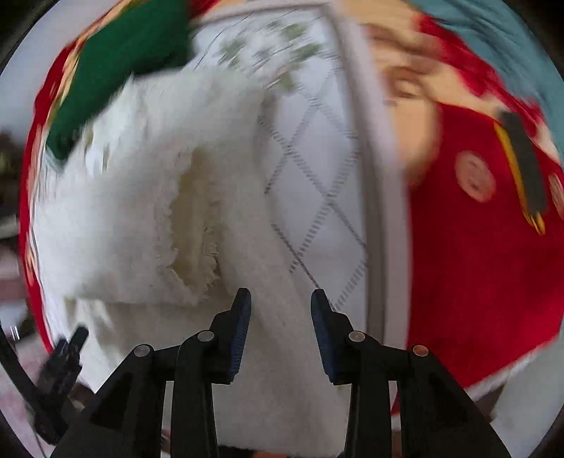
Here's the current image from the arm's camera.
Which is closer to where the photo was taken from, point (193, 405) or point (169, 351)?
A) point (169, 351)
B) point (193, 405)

B

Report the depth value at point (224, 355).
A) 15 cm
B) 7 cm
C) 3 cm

B

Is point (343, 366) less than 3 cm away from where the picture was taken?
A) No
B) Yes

A

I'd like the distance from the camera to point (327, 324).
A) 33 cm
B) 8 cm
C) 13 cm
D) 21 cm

B

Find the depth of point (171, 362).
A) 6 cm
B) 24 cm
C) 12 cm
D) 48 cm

A

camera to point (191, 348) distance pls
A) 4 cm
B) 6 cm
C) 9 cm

B

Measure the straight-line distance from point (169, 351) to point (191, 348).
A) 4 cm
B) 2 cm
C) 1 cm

C

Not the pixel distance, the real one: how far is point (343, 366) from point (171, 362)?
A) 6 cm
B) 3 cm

A

